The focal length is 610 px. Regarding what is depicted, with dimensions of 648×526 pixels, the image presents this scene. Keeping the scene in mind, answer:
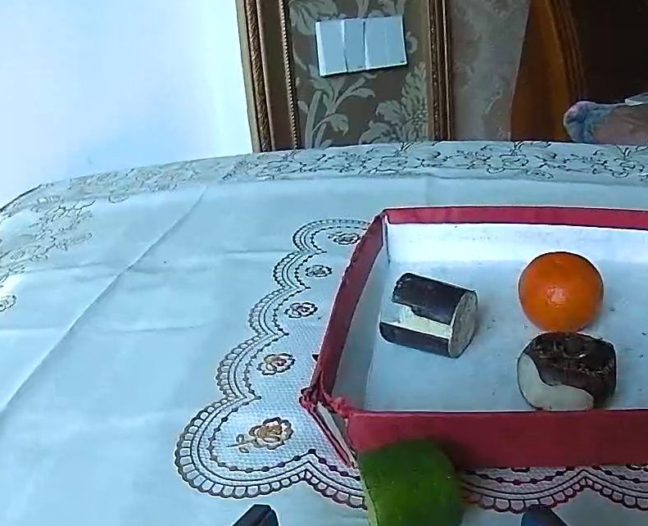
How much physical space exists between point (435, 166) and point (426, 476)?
44.4 centimetres

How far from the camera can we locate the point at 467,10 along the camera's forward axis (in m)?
1.148

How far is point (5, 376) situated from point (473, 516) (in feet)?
0.871

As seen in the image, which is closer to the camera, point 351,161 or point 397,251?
point 397,251

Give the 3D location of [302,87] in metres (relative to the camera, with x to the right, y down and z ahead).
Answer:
(-0.038, -0.277, 0.939)

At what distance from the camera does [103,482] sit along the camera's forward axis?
0.745 ft

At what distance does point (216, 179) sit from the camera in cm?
61.7

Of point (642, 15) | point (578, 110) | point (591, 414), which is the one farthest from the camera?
point (642, 15)

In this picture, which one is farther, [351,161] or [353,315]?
[351,161]

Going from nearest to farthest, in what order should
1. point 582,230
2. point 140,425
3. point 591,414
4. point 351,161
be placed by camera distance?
point 591,414 < point 140,425 < point 582,230 < point 351,161

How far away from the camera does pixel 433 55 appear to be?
1.071m

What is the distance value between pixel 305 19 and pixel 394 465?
0.851 meters

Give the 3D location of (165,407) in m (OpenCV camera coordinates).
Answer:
(-0.074, 0.064, 0.271)

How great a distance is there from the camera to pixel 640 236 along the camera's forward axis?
34.6 cm

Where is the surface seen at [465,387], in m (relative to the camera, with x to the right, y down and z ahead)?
(0.061, 0.054, 0.258)

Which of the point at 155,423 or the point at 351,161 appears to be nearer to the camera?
the point at 155,423

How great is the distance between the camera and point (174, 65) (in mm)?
858

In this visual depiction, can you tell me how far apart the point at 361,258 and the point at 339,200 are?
18.6 centimetres

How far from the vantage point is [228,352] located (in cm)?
30.6

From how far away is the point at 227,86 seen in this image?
89.1 centimetres

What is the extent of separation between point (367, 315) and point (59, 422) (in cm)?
16.1

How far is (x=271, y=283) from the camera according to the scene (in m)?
0.373

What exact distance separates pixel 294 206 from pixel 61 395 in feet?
0.868
